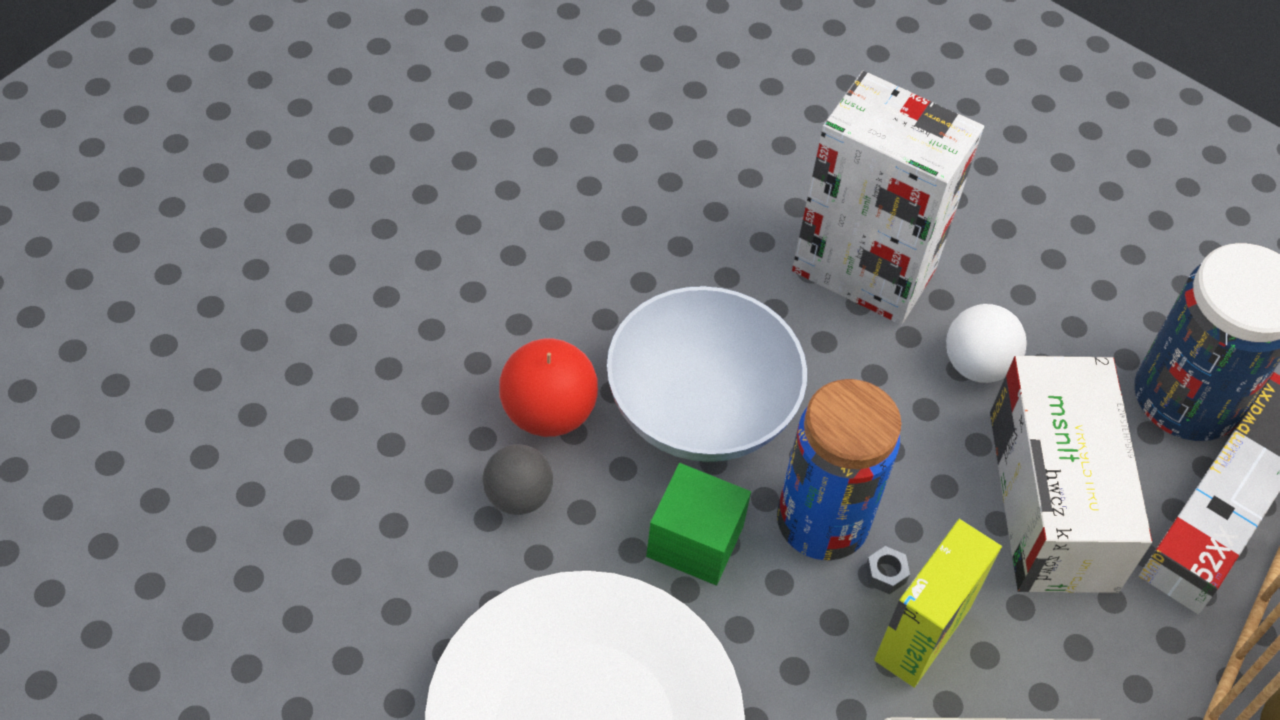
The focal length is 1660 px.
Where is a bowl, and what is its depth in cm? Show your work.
Location: (706, 373)
Edge pixels: (608, 374), (806, 374)
Apparent size = 806 - 608 = 198 px
Real size ~ 13.8 cm
Distance = focal length * real size / apparent size = 1660 * 13.8 / 198 = 115.7 cm
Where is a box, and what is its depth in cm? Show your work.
Location: (936, 602)
Edge pixels: (911, 584), (961, 619)
Apparent size = sqrt((961 - 911)**2 + (619 - 584)**2) = 61 px
Real size ~ 3.8 cm
Distance = focal length * real size / apparent size = 1660 * 3.8 / 61 = 103.4 cm
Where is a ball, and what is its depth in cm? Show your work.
Location: (985, 342)
Edge pixels: (959, 372), (1010, 312)
Apparent size = sqrt((1010 - 959)**2 + (372 - 312)**2) = 79 px
Real size ~ 5.6 cm
Distance = focal length * real size / apparent size = 1660 * 5.6 / 79 = 117.7 cm
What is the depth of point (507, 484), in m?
1.10
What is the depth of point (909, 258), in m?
1.18
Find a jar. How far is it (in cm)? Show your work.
Location: (838, 469)
Edge pixels: (791, 454), (885, 485)
Apparent size = sqrt((885 - 791)**2 + (485 - 454)**2) = 99 px
Real size ~ 6.2 cm
Distance = focal length * real size / apparent size = 1660 * 6.2 / 99 = 104.0 cm
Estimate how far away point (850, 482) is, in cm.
103.4
